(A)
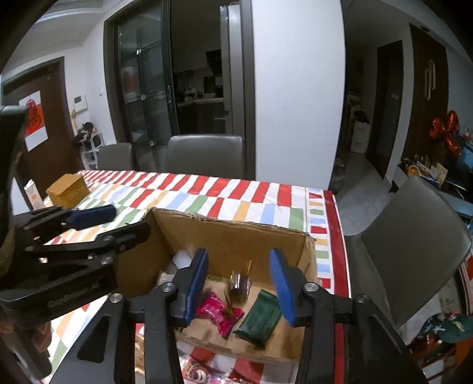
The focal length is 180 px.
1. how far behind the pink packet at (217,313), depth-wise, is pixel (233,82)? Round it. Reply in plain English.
It's 97 cm deeper.
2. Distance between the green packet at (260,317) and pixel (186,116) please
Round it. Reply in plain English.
Roughly 351 cm.
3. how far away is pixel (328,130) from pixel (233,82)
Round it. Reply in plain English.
They're about 81 cm apart.
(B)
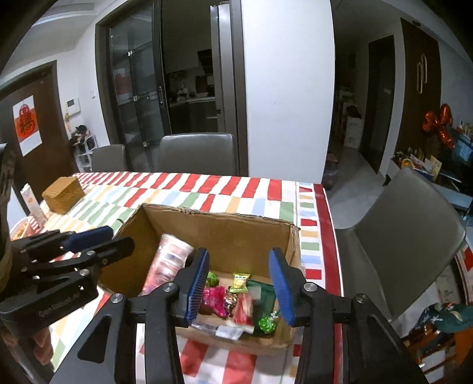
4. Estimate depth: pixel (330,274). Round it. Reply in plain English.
Maybe 30 cm.
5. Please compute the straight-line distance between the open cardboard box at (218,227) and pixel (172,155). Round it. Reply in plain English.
I'd say 61 cm.
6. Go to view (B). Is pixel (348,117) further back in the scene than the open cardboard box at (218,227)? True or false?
true
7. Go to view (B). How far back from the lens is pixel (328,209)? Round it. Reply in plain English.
That's 45 cm.
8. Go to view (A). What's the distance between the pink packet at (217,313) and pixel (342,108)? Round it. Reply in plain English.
It's about 127 cm.
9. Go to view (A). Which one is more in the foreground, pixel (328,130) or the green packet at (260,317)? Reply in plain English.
The closer one is the green packet at (260,317).
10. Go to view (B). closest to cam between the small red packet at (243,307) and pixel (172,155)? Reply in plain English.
That's the small red packet at (243,307).
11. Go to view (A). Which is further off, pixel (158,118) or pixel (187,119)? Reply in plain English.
That's pixel (187,119).
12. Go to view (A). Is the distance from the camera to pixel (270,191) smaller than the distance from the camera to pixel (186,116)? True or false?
true
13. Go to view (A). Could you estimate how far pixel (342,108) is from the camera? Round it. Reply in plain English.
94 cm or so.
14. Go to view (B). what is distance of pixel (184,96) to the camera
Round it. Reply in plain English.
The camera is 318 cm from pixel (184,96).
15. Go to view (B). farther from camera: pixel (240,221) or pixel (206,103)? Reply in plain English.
Pixel (206,103) is further away.
